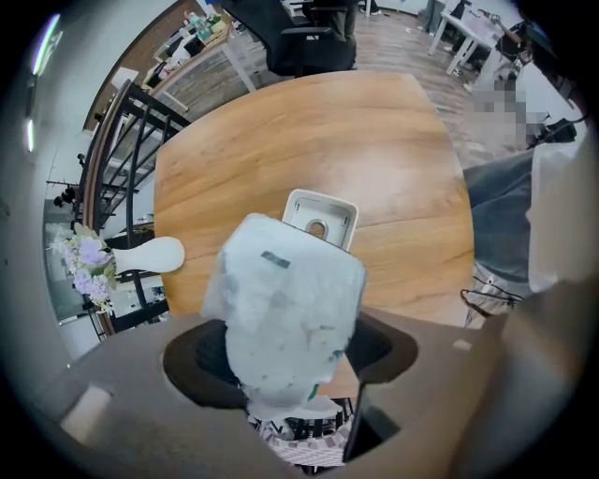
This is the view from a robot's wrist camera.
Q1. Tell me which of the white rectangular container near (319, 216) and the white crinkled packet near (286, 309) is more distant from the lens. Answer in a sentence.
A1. Of the white rectangular container near (319, 216) and the white crinkled packet near (286, 309), the one with the larger depth is the white rectangular container.

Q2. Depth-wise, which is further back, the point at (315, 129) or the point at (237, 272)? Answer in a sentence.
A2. Of the point at (315, 129) and the point at (237, 272), the one sitting further away is the point at (315, 129).

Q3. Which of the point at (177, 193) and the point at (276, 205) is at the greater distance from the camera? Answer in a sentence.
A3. Of the two, the point at (177, 193) and the point at (276, 205), the farther is the point at (177, 193).

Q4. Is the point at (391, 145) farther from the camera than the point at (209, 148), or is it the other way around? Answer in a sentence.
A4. Of the point at (391, 145) and the point at (209, 148), the one farther from the camera is the point at (209, 148).

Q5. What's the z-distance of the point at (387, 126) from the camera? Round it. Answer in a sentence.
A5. The point at (387, 126) has a depth from the camera of 25 cm.

